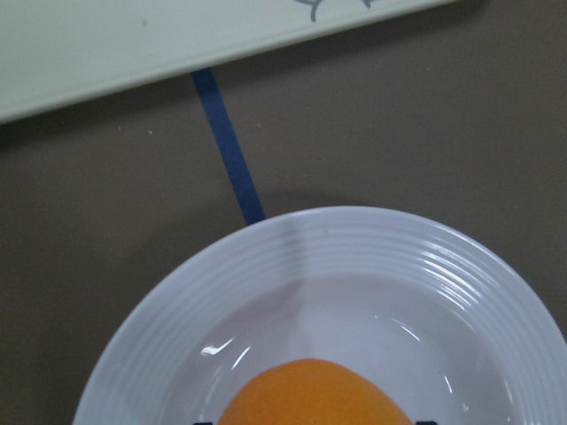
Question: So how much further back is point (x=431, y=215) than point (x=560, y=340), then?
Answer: 2.9 cm

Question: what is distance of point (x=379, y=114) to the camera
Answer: 19.6 cm

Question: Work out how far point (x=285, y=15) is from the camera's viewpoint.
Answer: 18.8 cm

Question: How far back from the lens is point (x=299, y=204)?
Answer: 19.1 cm

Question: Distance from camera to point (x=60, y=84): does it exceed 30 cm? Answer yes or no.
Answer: no

